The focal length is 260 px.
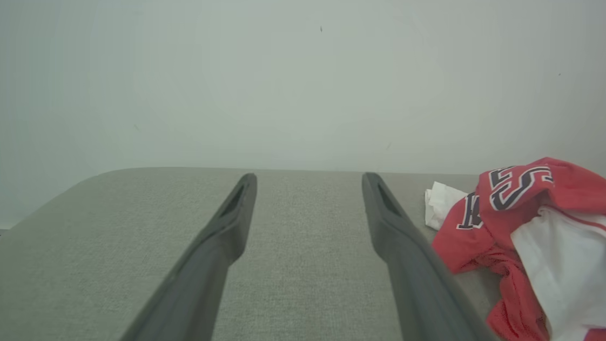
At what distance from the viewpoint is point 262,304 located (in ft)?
0.74

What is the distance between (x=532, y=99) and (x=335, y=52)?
0.49 meters

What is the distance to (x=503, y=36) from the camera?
1.809 feet

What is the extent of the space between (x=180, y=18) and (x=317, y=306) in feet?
1.93

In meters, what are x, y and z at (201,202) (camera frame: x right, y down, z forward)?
(-0.141, 0.046, 0.367)

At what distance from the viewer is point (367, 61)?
569 millimetres

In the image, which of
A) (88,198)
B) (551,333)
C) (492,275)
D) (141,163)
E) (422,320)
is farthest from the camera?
(141,163)

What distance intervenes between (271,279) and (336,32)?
50.3 cm

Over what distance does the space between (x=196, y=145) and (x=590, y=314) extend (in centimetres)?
68.2

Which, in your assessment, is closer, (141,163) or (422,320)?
(422,320)

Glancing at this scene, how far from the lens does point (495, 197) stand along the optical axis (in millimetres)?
238

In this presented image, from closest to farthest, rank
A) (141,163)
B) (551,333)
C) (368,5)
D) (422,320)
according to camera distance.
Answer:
(422,320), (551,333), (368,5), (141,163)

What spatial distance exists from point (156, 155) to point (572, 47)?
3.305ft

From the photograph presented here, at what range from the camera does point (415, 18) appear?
1.765ft

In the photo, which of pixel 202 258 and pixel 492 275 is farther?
pixel 492 275

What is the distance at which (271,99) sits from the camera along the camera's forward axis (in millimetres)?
598

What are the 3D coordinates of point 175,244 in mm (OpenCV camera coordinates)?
(-141, 82, 288)

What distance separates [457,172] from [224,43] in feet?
2.10

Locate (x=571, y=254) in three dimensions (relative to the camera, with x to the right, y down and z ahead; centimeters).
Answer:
(21.1, 6.6, 19.3)

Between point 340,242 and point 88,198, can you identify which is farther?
point 88,198

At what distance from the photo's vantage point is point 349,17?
537 mm

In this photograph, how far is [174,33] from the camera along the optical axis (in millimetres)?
543

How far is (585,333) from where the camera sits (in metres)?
0.20
